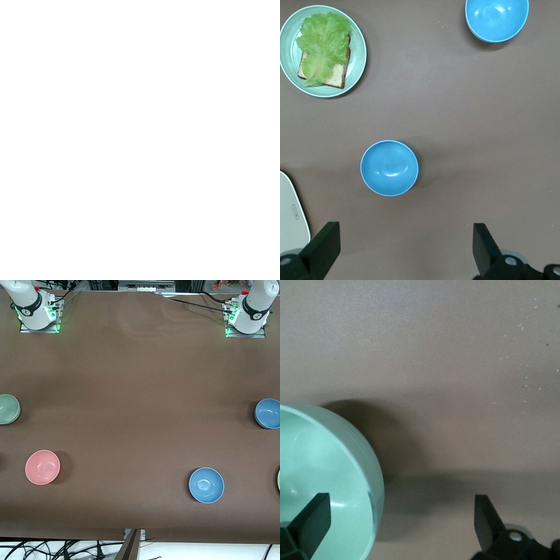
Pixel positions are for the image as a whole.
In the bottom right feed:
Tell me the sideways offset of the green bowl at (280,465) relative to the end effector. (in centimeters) Just about 11.5 centimeters to the left.
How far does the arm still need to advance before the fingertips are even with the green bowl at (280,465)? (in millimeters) It's 58 millimeters.
